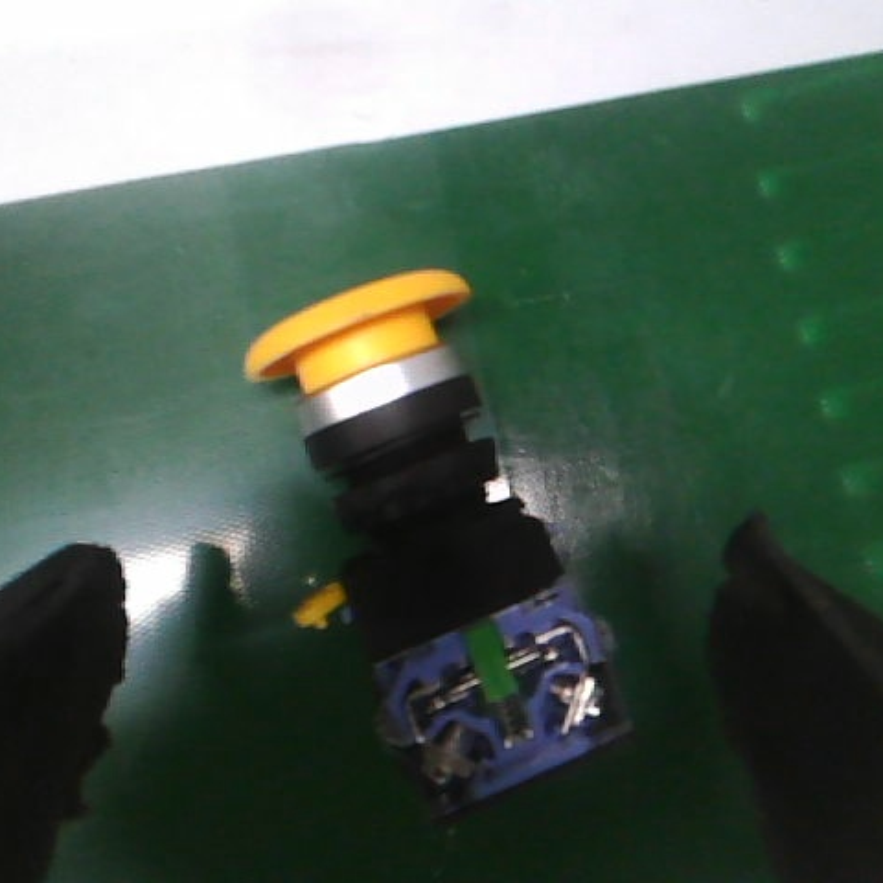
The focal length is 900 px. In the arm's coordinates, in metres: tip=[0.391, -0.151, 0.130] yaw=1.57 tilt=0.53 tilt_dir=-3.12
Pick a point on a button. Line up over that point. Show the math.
Button: pixel (427, 589)
Going straight down, the gripper lands at: (425, 644)
Error right in the picture ~ 0.000 m
Error up in the picture ~ 0.009 m
Picture right, in the arm's axes = (cos(yaw), sin(yaw)) = (cos(1.57), sin(1.57)) = (0.001, 1.000)
Picture up, in the arm's axes = (-sin(yaw), cos(yaw)) = (-1.000, 0.001)
Move = error right * picture right + error up * picture up = 0.000 * (0.001, 1.000) + 0.009 * (-1.000, 0.001) = (-0.009, 0.000) m
Goal = tip + move = (0.391, -0.151) + (-0.009, 0.000) = (0.382, -0.151) m
Length of the move = sqrt((-0.009)**2 + 0.000**2) = 0.009 m
Lined up before moving (within 0.02 m)? 0.009 < 0.02, so yes
